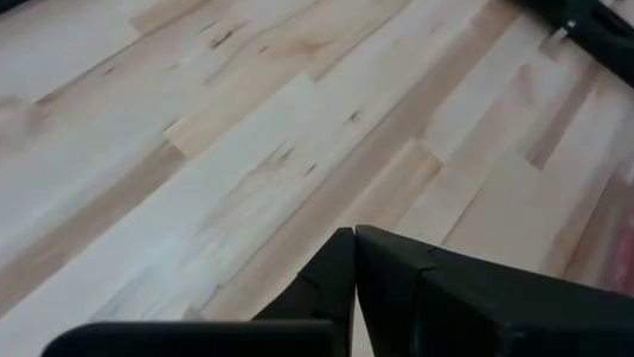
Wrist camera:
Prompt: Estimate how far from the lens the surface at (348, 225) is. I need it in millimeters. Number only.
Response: 364

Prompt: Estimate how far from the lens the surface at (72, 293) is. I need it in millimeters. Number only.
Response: 296

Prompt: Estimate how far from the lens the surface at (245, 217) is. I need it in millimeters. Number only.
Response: 346

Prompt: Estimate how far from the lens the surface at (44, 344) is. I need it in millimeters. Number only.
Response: 281

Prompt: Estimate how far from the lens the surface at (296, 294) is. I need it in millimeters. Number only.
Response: 67

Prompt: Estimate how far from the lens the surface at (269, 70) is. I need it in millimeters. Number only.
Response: 409

